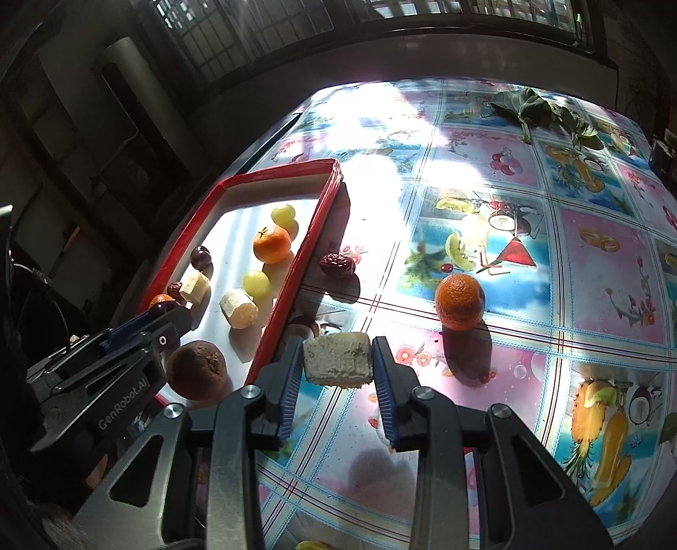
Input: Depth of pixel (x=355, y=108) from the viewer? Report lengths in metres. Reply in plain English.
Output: I'd estimate 0.426 m.
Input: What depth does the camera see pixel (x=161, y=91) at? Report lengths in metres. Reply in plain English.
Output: I'd say 1.134 m.
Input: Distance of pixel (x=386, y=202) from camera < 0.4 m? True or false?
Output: True
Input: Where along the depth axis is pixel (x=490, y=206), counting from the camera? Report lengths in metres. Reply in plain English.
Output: I'd say 0.205 m.
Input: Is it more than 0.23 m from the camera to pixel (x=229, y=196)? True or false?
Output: True
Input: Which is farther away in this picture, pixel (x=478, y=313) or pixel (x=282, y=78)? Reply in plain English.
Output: That's pixel (x=282, y=78).
